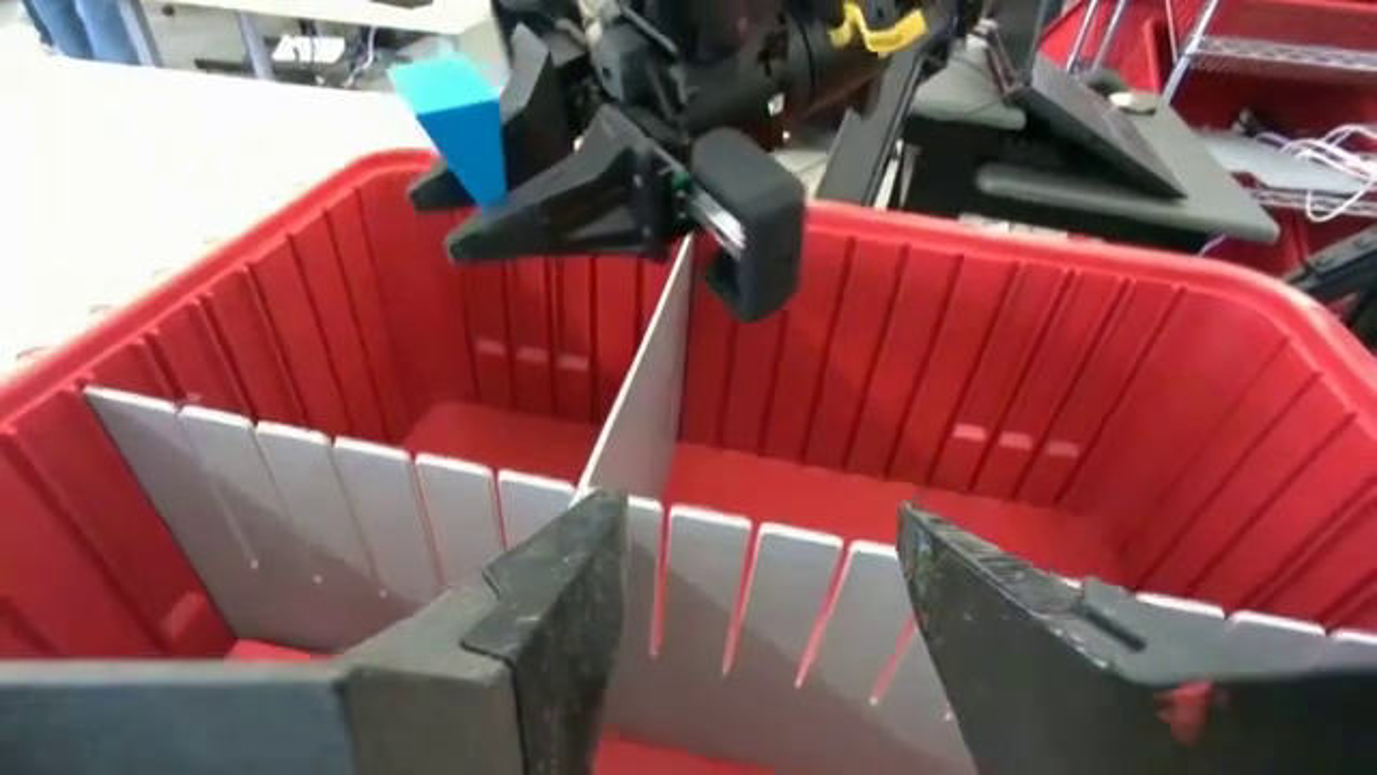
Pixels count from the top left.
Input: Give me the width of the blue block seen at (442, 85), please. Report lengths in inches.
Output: 1.0 inches
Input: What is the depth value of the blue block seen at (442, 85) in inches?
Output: 8.8 inches
